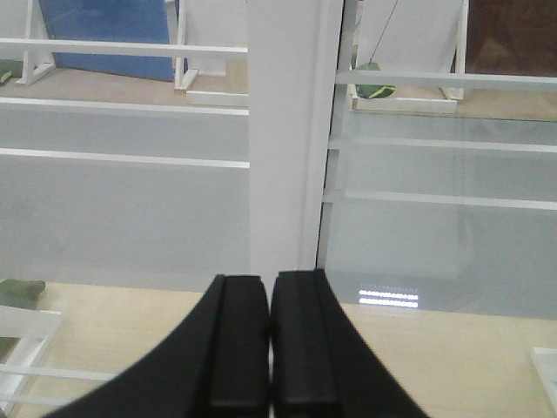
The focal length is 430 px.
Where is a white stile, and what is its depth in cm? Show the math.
Pixel: (283, 131)
Edge pixels: (249, 141), (327, 141)
Apparent size = 327 − 249 = 78 px
Real size ≈ 7.5 cm
Depth = focal length × real size ÷ apparent size = 430 × 7.5 ÷ 78 = 41.3 cm
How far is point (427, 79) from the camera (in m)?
0.373
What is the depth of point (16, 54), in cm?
42.0
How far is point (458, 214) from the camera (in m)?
0.466
